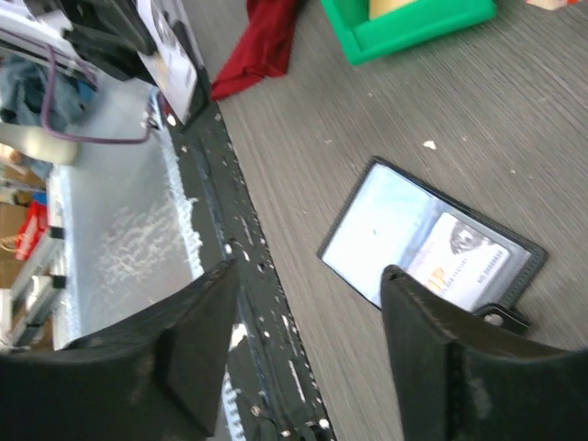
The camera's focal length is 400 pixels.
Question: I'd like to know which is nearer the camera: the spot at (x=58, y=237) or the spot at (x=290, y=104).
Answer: The spot at (x=290, y=104)

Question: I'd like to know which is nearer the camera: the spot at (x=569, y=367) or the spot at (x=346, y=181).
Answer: The spot at (x=569, y=367)

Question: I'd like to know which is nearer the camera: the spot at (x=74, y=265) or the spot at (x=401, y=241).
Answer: The spot at (x=401, y=241)

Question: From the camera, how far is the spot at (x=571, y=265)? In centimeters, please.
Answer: 22.8 centimetres

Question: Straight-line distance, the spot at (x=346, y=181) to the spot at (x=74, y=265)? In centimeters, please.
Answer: 62.8 centimetres

